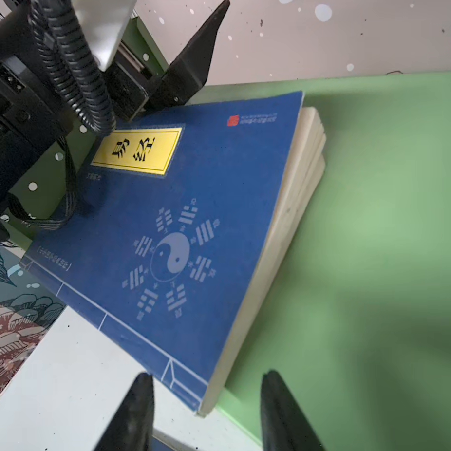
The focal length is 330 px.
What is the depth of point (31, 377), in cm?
58.2
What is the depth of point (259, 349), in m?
0.138
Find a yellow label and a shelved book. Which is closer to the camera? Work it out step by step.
Yellow label: pixel (135, 150), depth ≈ 22.6 cm
Shelved book: pixel (164, 257), depth ≈ 16.6 cm
Comparison: 16.6 < 22.6
Closer to the camera: shelved book
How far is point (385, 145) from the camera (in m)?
0.169
